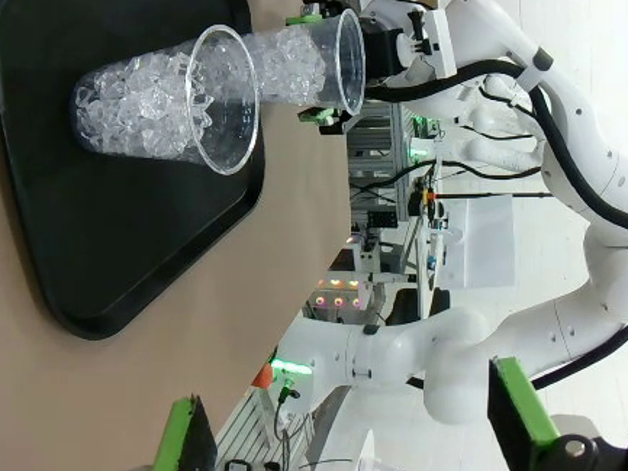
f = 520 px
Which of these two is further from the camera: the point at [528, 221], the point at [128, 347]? point at [528, 221]
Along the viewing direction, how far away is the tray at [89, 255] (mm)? 352
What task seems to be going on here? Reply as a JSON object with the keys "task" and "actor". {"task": "handling clear cups filled with ice-like pieces at a black tray", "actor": "robot arms"}
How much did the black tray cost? Can't tell from the photo.
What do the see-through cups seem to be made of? They seem to be made of clear plastic.
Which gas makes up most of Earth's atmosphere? Nitrogen makes up most of Earth's atmosphere, at about 78 percent.
